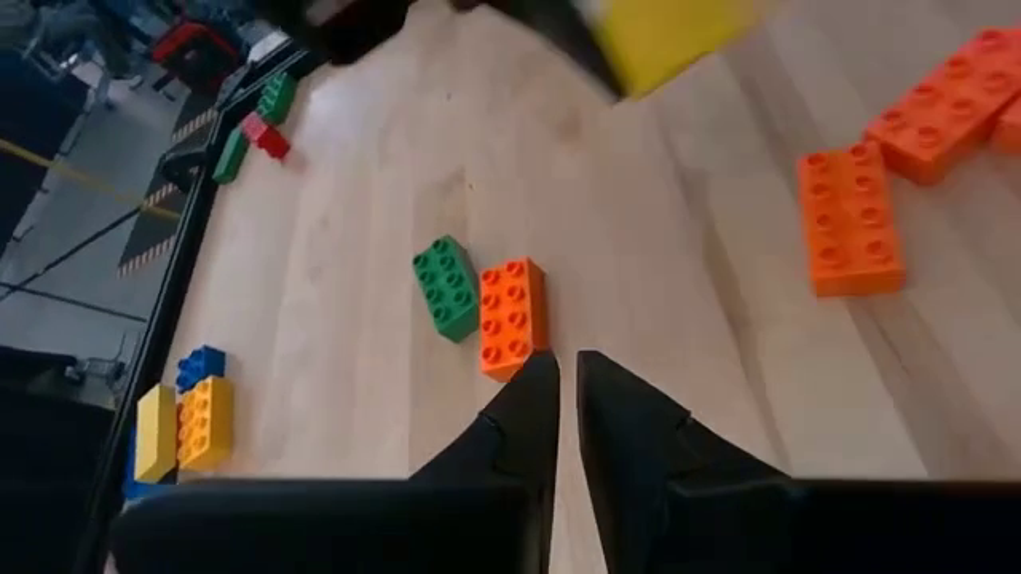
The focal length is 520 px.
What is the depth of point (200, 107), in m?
3.472
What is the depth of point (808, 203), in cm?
22.4
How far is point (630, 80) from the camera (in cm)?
15.3
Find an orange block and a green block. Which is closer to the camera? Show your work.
Orange block: at (511, 313), depth ≈ 27.7 cm
Green block: at (449, 287), depth ≈ 31.4 cm
Depths: 27.7 < 31.4
Closer: orange block
